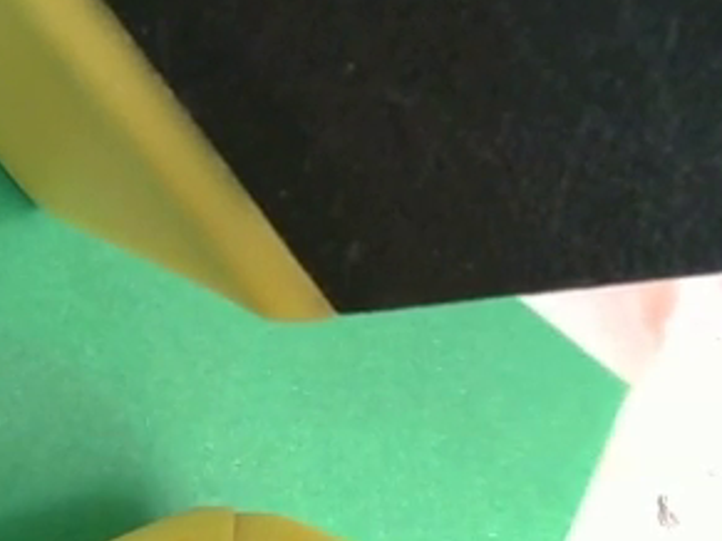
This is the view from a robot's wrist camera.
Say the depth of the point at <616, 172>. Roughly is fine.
0.05 meters
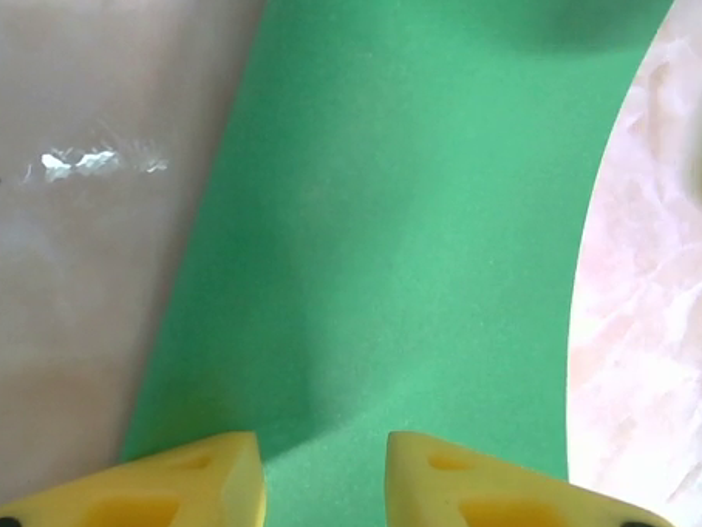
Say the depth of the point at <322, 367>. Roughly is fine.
0.10 meters
